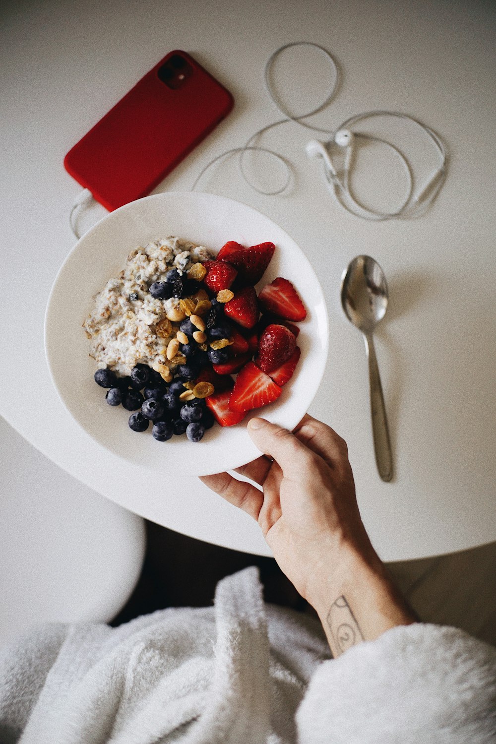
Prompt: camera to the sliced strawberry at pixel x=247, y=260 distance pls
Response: ~44.1cm

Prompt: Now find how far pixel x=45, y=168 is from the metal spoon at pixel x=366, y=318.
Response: ~32.1cm

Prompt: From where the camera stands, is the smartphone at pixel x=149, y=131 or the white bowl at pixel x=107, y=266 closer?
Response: The white bowl

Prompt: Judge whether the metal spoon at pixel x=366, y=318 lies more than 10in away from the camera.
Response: Yes

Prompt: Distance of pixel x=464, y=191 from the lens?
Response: ~54.2cm

